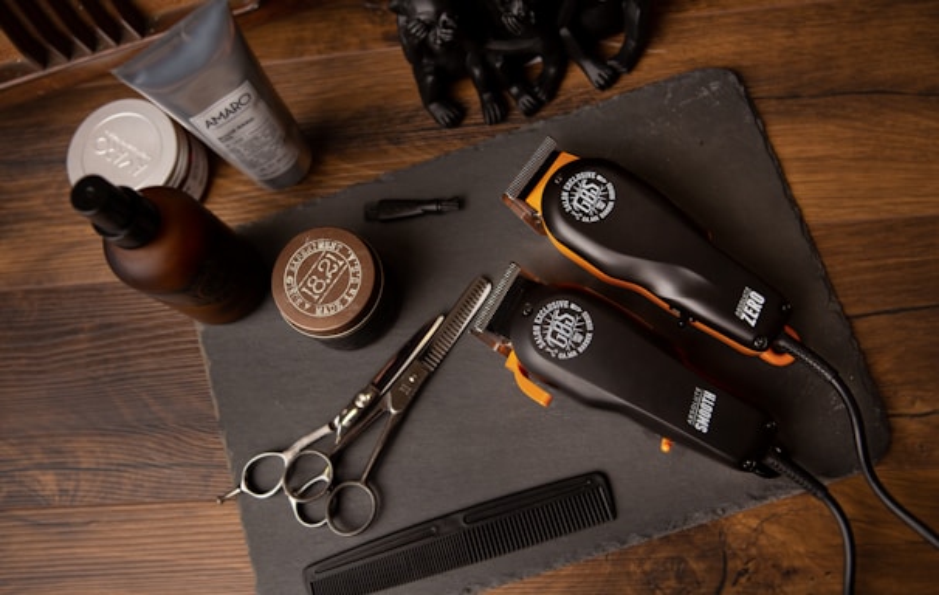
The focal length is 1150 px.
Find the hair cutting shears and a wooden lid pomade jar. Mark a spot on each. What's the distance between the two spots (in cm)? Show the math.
Hair cutting shears: at (349, 426), depth ~ 62.7 cm
Wooden lid pomade jar: at (332, 288), depth ~ 59.9 cm
Gap in the image plane ~ 7.5 cm
Depth gap = 62.7 - 59.9 = 2.8 cm
Straight-line distance = sqrt(gap in the image plane**2 + depth gap**2) = sqrt(7.5**2 + 2.8**2) = 8.0 cm
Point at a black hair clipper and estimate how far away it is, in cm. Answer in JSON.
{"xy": [615, 369], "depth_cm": 56.8}
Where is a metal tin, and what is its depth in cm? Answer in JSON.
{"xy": [138, 149], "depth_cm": 65.9}
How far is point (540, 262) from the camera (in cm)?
64.7
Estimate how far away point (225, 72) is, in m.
0.584
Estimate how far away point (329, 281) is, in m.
0.600
